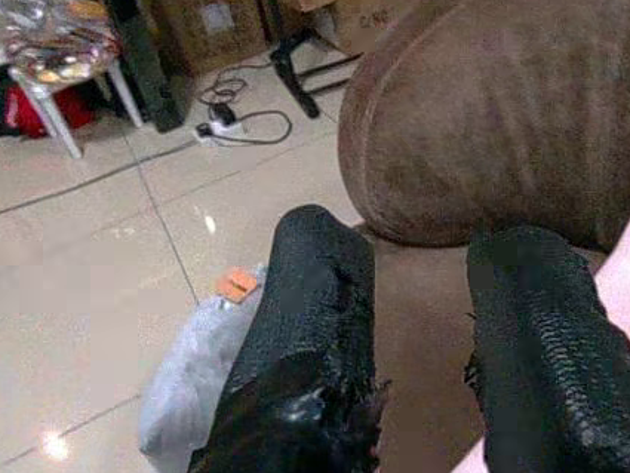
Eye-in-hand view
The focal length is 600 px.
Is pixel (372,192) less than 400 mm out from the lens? no
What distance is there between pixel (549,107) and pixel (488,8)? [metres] 0.130 m
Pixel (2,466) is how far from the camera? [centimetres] 118.9 cm
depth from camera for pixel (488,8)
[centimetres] 64.0 cm
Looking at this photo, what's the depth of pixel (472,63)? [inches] 25.7 in
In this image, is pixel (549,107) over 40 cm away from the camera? yes
